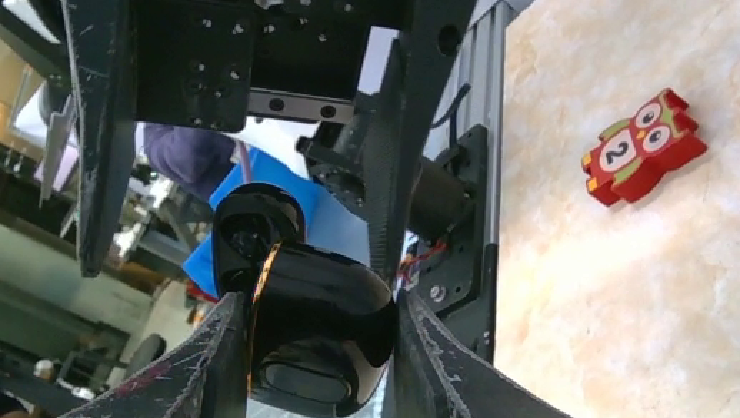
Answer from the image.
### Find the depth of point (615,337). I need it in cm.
34.8

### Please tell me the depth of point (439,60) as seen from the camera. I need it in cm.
18.6

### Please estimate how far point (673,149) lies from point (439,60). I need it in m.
0.234

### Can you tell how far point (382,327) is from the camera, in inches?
5.0

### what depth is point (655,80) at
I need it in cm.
42.8

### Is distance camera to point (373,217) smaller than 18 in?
yes

